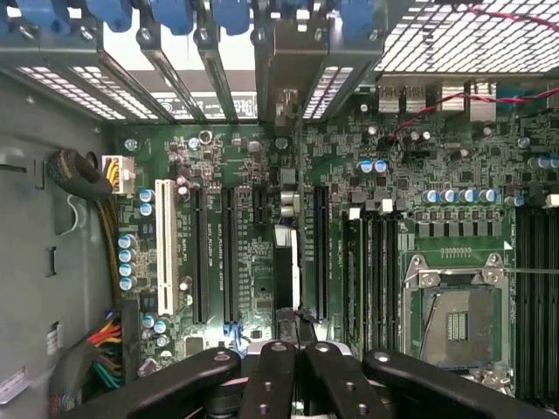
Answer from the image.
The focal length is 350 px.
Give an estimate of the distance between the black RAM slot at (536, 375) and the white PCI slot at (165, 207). 0.283 m
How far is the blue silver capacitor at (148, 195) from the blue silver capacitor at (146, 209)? 0.009 m
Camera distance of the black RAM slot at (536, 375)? 0.241 m
